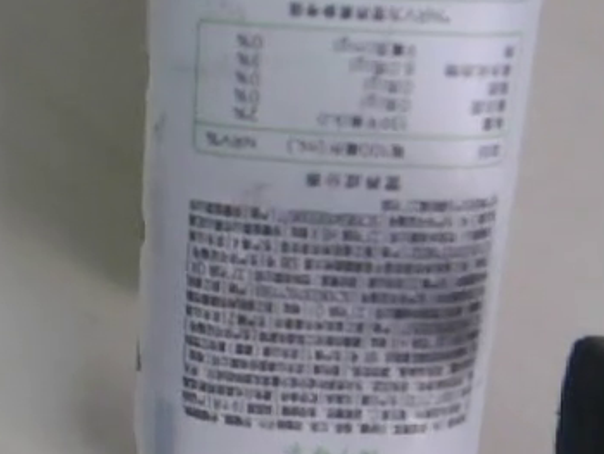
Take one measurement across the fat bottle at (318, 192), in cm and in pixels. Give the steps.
Actual size ≈ 5.7 cm
Edges: (144, 188), (514, 198)
Size in the image = sqrt((514 - 144)^2 + (198 - 188)^2) = 370 px
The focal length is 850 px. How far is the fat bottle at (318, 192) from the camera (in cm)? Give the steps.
Distance = focal length * actual size / size in the image = 850 * 5.7 / 370 = 13.1 cm
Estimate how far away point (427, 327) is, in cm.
12.9
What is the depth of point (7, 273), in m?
0.193
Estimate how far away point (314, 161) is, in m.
0.121
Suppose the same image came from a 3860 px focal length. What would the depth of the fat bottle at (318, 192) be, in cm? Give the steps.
Distance = focal length * actual size / size in the image = 3860 * 5.7 / 370 = 59.5 cm
